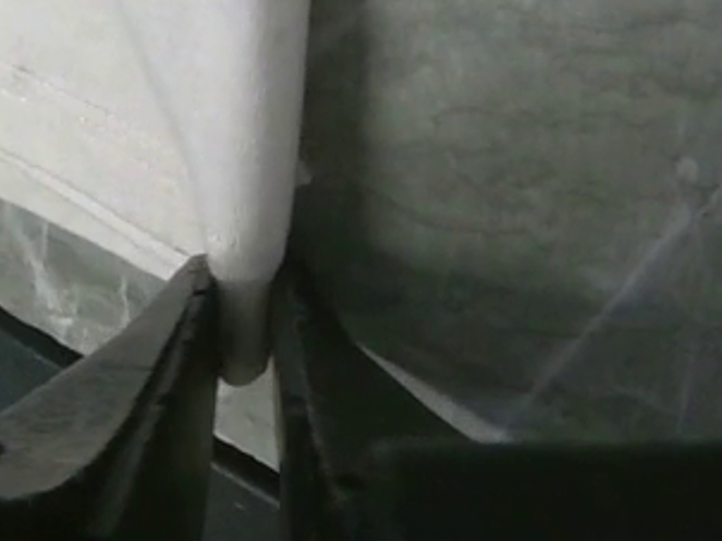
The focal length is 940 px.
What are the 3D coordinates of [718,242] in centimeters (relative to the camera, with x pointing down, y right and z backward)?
(-0.3, 3.8, -10.4)

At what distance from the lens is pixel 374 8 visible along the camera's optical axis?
0.367 ft

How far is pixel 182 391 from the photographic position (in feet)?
0.335

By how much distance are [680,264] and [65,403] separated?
6.7cm

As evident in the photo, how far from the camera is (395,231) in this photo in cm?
13.2

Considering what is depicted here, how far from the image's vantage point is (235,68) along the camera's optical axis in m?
0.113

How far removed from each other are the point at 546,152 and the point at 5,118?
0.106 meters

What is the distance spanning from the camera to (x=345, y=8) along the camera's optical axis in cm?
11.4

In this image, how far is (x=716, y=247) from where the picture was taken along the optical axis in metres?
0.105

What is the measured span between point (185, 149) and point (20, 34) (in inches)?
1.61

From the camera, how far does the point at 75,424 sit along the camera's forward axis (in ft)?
0.271

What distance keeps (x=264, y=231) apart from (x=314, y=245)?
0.015 metres

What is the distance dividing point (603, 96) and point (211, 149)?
0.167ft

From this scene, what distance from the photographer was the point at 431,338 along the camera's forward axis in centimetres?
14.0

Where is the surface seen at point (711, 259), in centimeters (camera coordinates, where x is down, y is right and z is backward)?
(-0.1, 3.8, -10.6)

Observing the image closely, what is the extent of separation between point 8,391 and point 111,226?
0.097 meters

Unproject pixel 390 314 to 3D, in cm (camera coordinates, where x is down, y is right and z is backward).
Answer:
(0.6, 0.4, -14.2)

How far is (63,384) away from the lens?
0.093 metres
